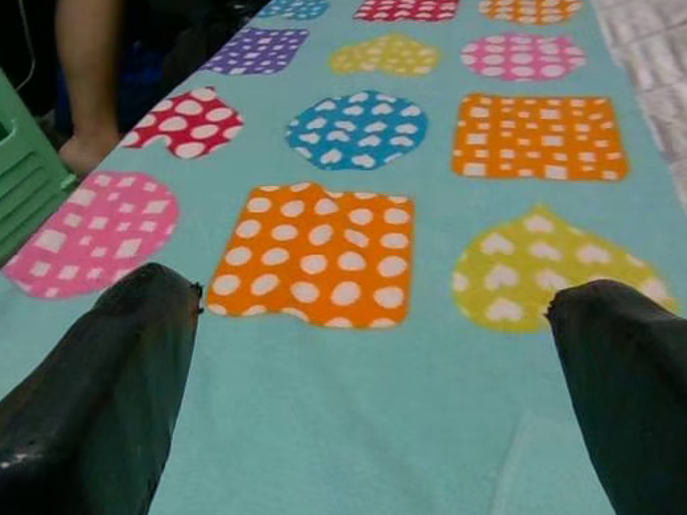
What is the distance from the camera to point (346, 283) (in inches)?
13.89

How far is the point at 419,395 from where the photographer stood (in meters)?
0.285

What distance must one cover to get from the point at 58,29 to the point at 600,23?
0.868 m

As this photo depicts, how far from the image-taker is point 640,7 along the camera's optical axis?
70.7 centimetres

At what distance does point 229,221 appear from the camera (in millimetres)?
411

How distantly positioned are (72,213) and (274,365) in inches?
9.22

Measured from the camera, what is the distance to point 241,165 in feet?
1.543

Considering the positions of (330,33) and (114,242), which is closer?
(114,242)

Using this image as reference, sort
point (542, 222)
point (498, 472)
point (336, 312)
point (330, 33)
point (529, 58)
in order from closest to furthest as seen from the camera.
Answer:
point (498, 472), point (336, 312), point (542, 222), point (529, 58), point (330, 33)

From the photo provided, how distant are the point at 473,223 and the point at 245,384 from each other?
20.0 centimetres

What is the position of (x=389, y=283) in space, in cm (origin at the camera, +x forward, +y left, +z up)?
(35.0, -2.9, -1.7)

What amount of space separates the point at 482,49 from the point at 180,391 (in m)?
0.619

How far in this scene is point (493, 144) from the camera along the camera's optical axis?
47.0 cm

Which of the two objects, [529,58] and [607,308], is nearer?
[607,308]

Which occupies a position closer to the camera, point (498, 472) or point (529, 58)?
point (498, 472)

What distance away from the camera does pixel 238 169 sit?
465 millimetres

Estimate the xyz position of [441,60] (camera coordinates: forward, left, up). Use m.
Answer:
(0.608, -0.109, 0.219)

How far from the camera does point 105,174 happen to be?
46.3cm

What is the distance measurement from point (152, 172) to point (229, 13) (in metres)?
0.586

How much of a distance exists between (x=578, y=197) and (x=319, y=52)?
0.374 metres

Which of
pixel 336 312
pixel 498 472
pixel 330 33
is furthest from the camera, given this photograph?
pixel 330 33

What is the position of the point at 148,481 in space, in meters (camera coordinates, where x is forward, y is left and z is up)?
(0.077, 0.028, -0.033)

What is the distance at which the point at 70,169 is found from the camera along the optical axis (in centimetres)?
102.1
